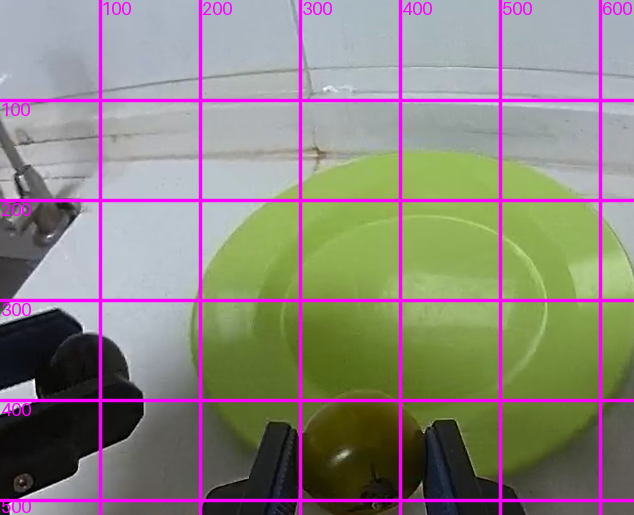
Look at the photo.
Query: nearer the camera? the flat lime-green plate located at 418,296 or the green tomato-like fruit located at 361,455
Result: green tomato-like fruit
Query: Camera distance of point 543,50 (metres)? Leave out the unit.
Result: 0.311
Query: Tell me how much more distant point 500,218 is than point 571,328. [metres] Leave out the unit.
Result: 0.066
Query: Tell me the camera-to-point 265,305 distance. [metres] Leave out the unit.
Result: 0.290
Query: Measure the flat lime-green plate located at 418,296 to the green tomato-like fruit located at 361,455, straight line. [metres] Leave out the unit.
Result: 0.180
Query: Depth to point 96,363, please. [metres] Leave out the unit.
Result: 0.135
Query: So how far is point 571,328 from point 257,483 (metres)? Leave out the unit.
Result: 0.191
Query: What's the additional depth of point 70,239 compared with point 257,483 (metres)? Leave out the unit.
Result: 0.307
